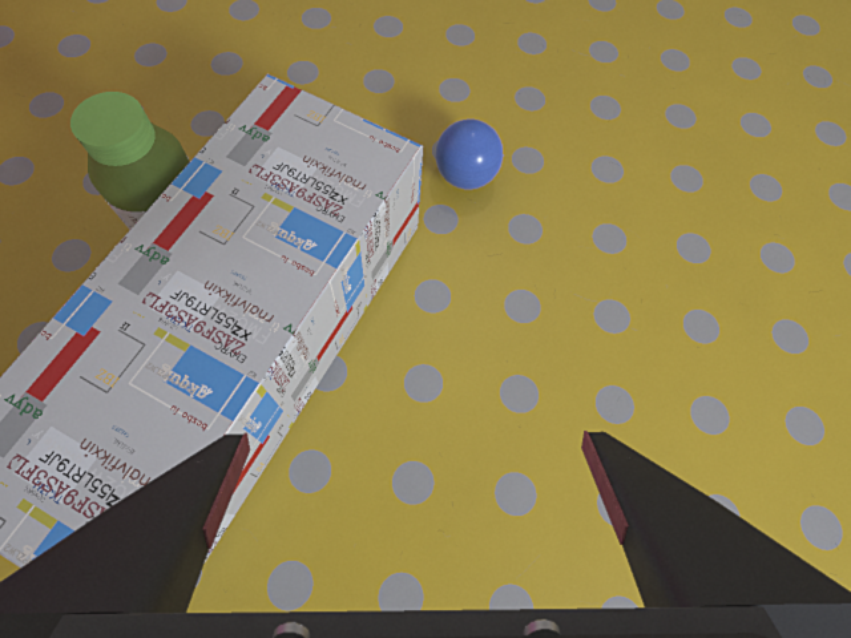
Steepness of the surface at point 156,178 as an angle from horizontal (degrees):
64
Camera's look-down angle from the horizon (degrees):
67
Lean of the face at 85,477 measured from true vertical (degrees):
90
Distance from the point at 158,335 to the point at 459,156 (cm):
18.6
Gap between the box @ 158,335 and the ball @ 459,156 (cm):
3.0
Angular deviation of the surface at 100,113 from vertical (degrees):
90
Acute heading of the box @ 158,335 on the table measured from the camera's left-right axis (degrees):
62
